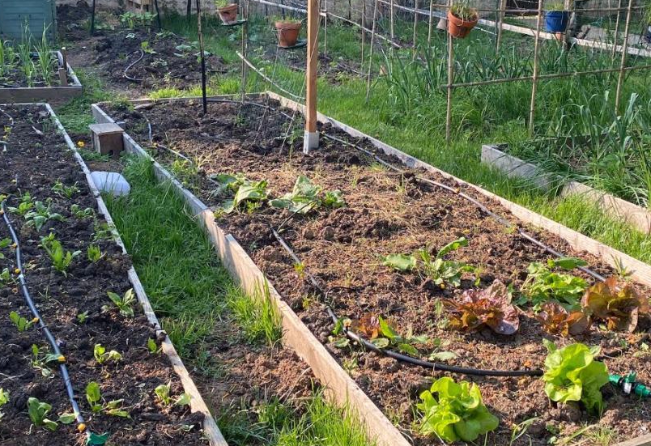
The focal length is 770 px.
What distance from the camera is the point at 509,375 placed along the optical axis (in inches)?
114

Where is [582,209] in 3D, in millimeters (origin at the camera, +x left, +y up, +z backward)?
(-1563, 84, -4674)

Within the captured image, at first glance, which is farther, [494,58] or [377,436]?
[494,58]

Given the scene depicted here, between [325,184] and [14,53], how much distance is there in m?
5.87

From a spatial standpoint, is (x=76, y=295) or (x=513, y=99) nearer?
(x=76, y=295)

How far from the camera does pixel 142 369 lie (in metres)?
3.06

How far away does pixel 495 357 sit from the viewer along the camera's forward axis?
3062 millimetres

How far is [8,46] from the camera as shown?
9385 mm

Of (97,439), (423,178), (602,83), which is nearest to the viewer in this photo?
(97,439)

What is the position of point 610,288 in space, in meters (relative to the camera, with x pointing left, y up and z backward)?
(-1.24, -0.29, -3.35)

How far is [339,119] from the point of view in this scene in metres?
7.11

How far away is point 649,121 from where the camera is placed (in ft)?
18.0

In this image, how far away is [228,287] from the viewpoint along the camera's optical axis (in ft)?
13.0

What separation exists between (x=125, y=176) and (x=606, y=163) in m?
3.22

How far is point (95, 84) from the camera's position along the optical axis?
8.53 meters

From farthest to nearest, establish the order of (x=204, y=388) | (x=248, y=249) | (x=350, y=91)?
1. (x=350, y=91)
2. (x=248, y=249)
3. (x=204, y=388)

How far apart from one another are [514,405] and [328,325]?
0.89 metres

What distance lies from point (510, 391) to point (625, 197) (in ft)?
7.48

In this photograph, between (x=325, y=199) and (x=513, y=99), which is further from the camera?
(x=513, y=99)

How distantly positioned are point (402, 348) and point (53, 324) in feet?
5.00

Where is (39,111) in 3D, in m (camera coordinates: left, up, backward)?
(2.64, 1.03, -7.18)

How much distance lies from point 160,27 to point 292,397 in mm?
9636

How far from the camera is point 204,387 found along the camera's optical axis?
3.19m
